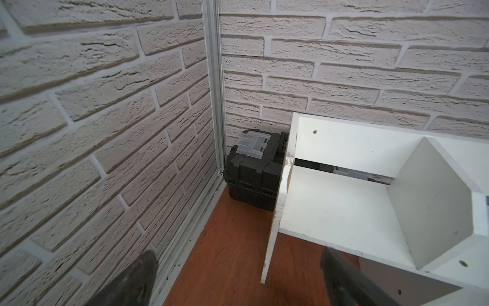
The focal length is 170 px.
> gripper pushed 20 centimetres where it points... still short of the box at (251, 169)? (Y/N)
Y
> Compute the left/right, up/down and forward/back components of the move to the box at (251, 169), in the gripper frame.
Right: 2.9 centimetres / down: 16.4 centimetres / forward: 36.1 centimetres
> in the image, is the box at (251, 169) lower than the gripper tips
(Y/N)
N
